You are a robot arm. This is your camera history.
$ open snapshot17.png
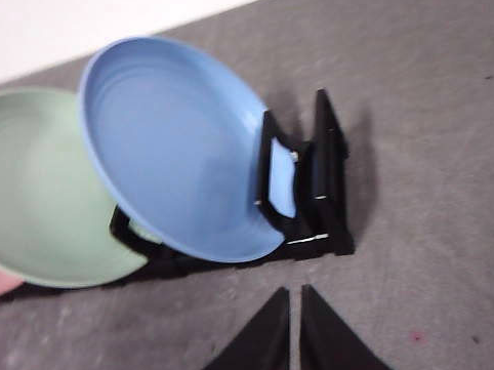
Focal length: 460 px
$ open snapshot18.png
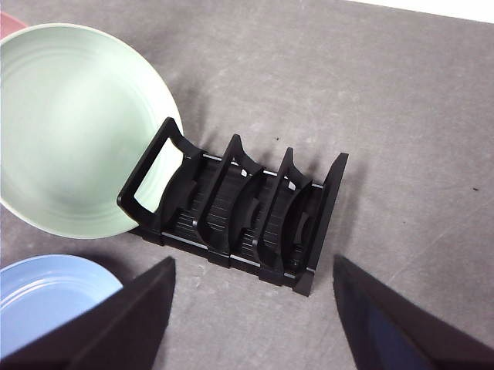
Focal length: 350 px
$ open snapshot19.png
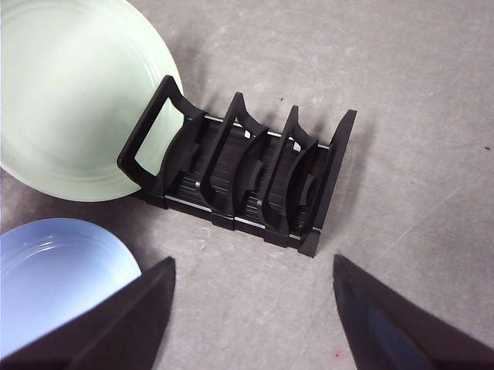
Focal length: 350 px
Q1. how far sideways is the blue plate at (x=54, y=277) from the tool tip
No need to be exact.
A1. 19 cm left

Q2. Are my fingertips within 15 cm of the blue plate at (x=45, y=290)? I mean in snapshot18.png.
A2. no

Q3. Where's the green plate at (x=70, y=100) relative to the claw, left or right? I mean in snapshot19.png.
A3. left

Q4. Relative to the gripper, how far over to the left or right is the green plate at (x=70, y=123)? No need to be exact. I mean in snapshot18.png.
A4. 18 cm left

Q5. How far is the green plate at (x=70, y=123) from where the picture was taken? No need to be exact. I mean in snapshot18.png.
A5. around 34 cm

